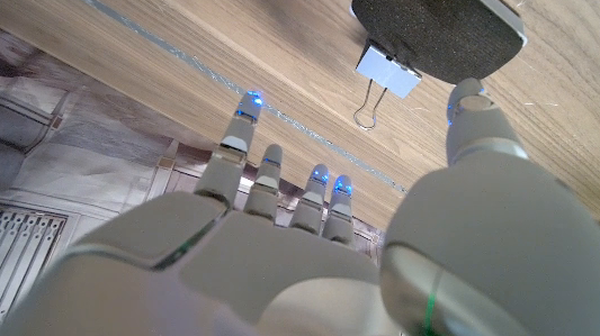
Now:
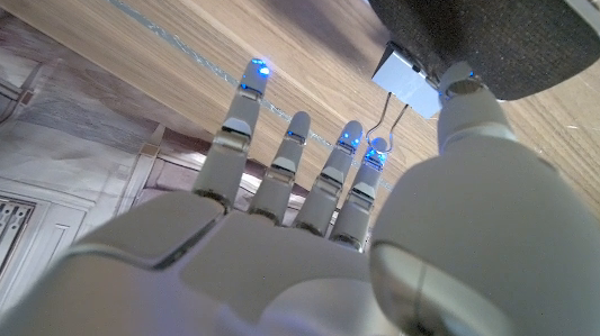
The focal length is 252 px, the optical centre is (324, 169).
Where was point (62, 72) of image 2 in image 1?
[87, 98]
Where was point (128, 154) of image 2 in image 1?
[147, 167]
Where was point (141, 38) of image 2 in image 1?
[162, 62]
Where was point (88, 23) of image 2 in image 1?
[114, 52]
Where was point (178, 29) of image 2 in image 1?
[197, 51]
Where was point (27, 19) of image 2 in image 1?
[57, 54]
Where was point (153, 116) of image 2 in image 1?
[167, 132]
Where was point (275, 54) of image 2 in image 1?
[281, 65]
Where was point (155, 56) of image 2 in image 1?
[174, 77]
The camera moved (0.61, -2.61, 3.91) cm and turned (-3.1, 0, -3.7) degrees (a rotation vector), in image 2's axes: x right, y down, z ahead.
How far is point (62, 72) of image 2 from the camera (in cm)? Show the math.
In image 1: (87, 98)
Lens distortion: small, but non-square pixels can throw off triangulation
Estimated depth ≈ 42.2 cm
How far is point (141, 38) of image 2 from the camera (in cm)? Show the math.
In image 1: (162, 62)
Lens distortion: small, but non-square pixels can throw off triangulation
Estimated depth ≈ 31.6 cm
